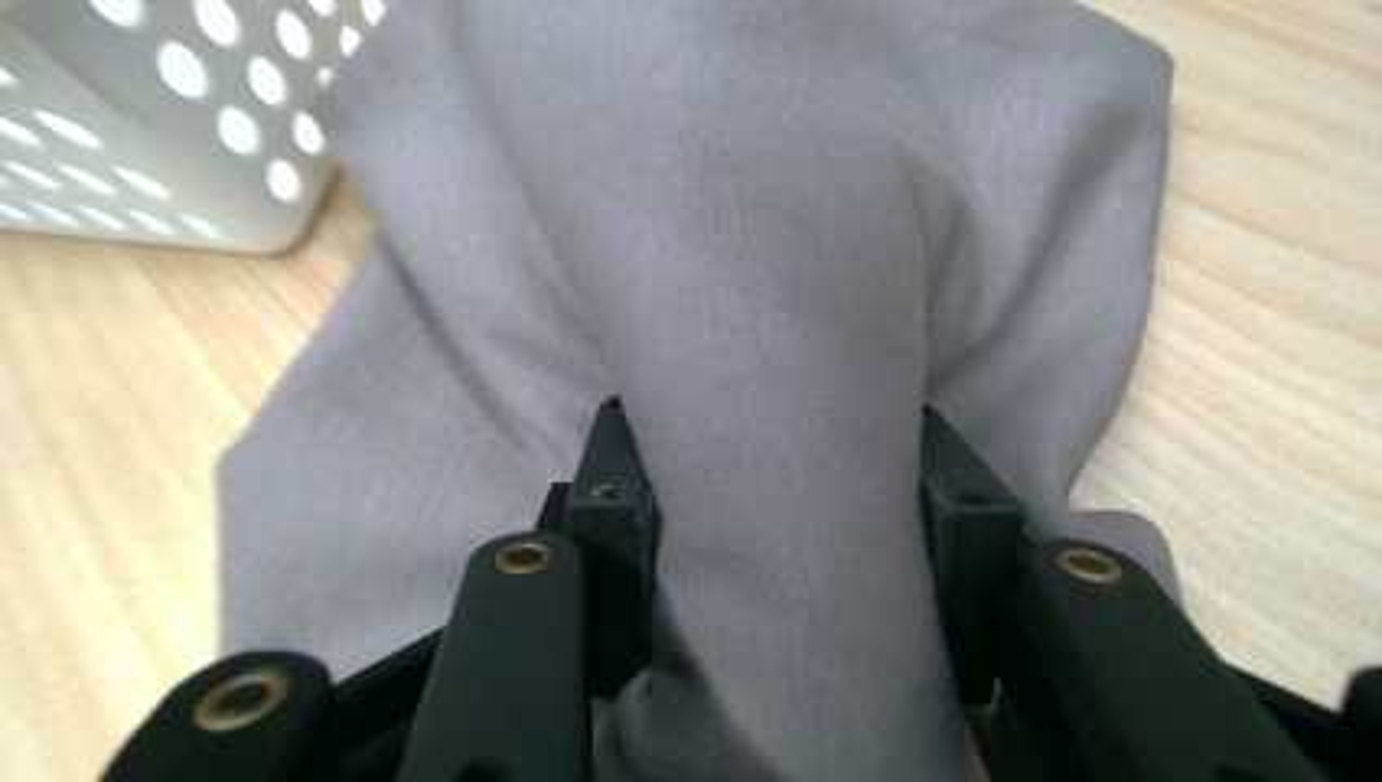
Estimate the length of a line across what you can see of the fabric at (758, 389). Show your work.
Actual span ~ 16.0 cm
Edges: (278, 389), (1122, 389)
Span in the image = 1122 - 278 = 844 px
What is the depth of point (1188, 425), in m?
0.127
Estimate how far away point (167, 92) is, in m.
0.130
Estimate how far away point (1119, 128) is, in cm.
14.1
